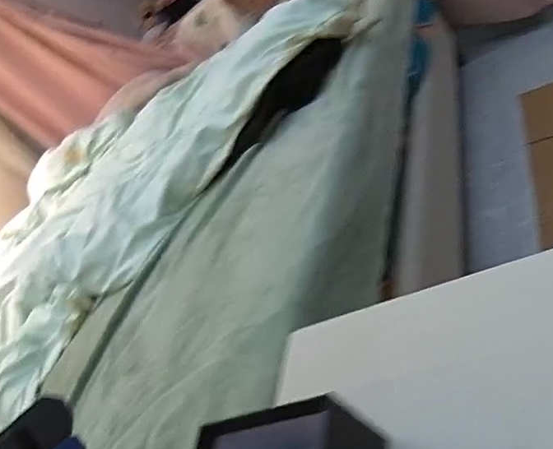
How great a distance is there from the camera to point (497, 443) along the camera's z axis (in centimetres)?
21.7

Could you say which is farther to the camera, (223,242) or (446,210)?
(446,210)

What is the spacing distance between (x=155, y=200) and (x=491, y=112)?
2.954 ft

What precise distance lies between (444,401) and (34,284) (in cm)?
88.4

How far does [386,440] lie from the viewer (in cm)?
26.5

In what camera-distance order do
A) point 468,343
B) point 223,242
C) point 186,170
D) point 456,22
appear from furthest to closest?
1. point 456,22
2. point 186,170
3. point 223,242
4. point 468,343

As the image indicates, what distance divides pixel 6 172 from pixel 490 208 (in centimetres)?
221.9

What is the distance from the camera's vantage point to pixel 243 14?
5.675 ft

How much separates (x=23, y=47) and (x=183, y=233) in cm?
177.4

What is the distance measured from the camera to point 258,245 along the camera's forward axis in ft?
1.791

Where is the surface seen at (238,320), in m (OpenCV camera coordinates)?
(-0.036, 0.087, 0.465)

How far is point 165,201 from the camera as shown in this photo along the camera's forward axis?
0.780 metres

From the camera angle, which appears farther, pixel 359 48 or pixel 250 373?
pixel 359 48

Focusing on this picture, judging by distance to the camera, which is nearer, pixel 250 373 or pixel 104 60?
pixel 250 373

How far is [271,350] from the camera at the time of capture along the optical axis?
16.05 inches

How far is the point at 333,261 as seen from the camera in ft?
1.615

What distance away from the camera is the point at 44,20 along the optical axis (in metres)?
1.770

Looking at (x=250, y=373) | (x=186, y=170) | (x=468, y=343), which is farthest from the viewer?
(x=186, y=170)

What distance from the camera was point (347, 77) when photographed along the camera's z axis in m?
0.761

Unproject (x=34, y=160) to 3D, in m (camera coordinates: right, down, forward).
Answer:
(-1.209, -0.369, 2.318)

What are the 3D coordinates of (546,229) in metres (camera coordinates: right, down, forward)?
(0.493, -0.006, 0.846)

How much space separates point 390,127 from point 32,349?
2.461 feet

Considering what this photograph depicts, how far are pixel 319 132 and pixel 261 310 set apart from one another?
0.980 ft
